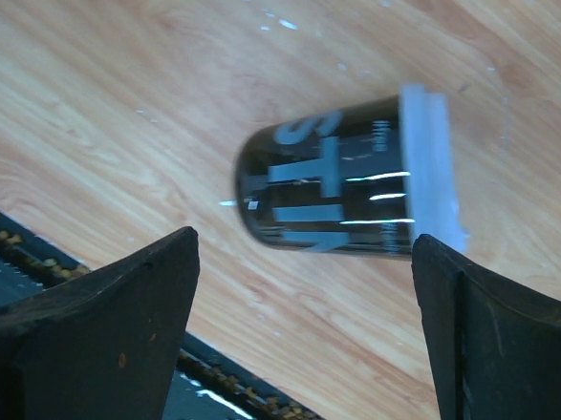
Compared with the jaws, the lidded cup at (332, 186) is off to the right.
